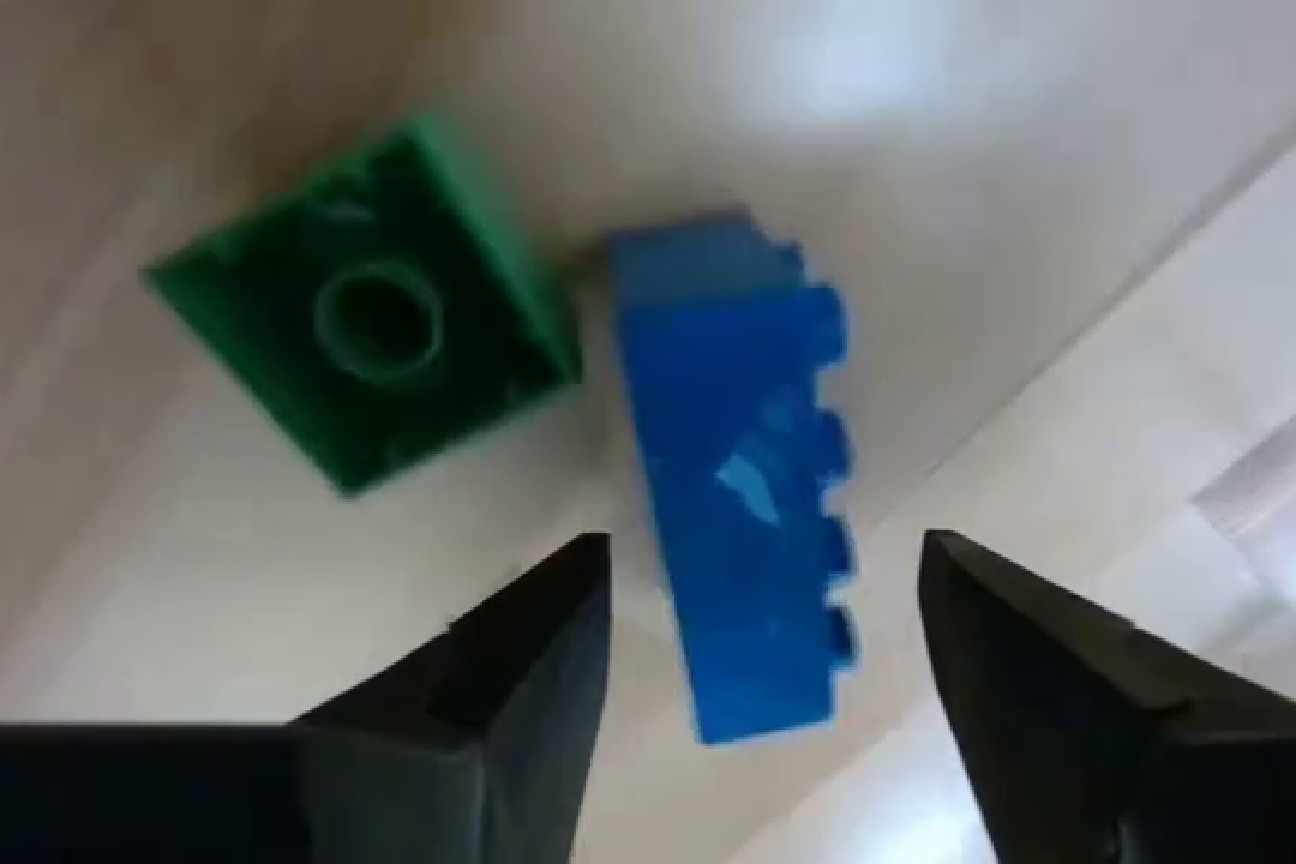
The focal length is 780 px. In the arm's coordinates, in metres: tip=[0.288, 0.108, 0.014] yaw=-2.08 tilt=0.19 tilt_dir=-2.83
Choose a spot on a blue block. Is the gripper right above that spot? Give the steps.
Blue block: at (733, 481)
Where the gripper would land: (764, 567)
Error right in the image: about -0.009 m
Error up in the image: about 0.027 m
Image right, in the arm's axes = (cos(yaw), sin(yaw)) = (cos(-2.08), sin(-2.08)) = (-0.487, -0.873)
Image up, in the arm's axes = (-sin(yaw), cos(yaw)) = (0.873, -0.487)
Move = error right * image right + error up * image up = -0.009 * (-0.487, -0.873) + 0.027 * (0.873, -0.487) = (0.028, -0.005) m
Goal = tip + move = (0.288, 0.108) + (0.028, -0.005) = (0.316, 0.103) m
Distance to move = sqrt(0.028^2 + (-0.005)^2) = 0.028 m
Lined up (within 0.02 m)? 0.028 >= 0.02, so no
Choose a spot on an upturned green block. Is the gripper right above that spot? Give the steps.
Upturned green block: at (363, 303)
Where the gripper would land: (764, 567)
Error right in the image: about -0.046 m
Error up in the image: about 0.042 m
Image right, in the arm's axes = (cos(yaw), sin(yaw)) = (cos(-2.08), sin(-2.08)) = (-0.487, -0.873)
Image up, in the arm's axes = (-sin(yaw), cos(yaw)) = (0.873, -0.487)
Move = error right * image right + error up * image up = -0.046 * (-0.487, -0.873) + 0.042 * (0.873, -0.487) = (0.059, 0.020) m
Goal = tip + move = (0.288, 0.108) + (0.059, 0.020) = (0.347, 0.128) m
Distance to move = sqrt(0.059^2 + 0.020^2) = 0.062 m
Lined up (within 0.02 m)? 0.062 >= 0.02, so no
